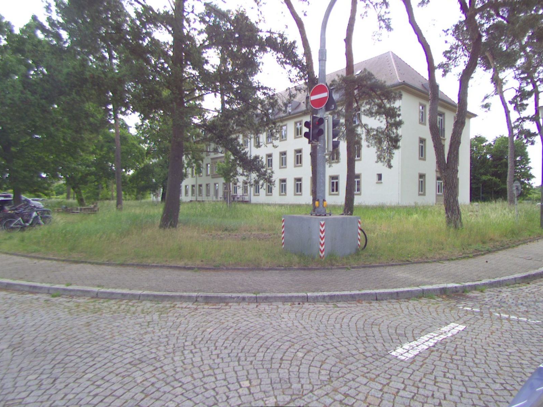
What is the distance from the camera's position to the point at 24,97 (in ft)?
22.0

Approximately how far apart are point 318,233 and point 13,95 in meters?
6.78

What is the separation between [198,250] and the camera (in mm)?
8424

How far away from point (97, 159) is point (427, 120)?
4118 centimetres

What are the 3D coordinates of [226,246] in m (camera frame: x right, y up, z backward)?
(-1.16, -1.07, -8.77)

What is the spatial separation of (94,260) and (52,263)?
94 cm

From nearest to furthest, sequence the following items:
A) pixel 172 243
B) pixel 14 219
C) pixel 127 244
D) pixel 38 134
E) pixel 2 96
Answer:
pixel 2 96, pixel 172 243, pixel 127 244, pixel 14 219, pixel 38 134

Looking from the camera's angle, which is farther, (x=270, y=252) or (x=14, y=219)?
(x=14, y=219)

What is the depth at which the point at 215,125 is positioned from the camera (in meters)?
13.3

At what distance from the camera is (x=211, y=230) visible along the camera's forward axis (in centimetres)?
1357

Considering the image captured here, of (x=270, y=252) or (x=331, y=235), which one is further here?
(x=270, y=252)

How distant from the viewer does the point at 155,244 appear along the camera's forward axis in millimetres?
9772

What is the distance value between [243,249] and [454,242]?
6349mm

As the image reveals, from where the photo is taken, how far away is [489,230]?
1114 centimetres

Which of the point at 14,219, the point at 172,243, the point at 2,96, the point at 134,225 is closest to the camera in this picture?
the point at 2,96

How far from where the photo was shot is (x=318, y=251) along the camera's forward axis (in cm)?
759

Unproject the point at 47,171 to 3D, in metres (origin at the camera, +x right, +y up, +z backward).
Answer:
(-15.15, 2.10, -23.22)

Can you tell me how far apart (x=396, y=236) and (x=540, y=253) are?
12.8ft

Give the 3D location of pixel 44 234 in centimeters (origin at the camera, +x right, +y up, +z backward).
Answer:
(-704, -93, -1068)

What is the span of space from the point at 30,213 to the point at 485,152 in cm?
8647

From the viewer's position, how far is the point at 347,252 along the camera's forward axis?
806 cm

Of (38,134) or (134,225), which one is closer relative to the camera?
(134,225)

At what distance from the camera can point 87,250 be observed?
341 inches
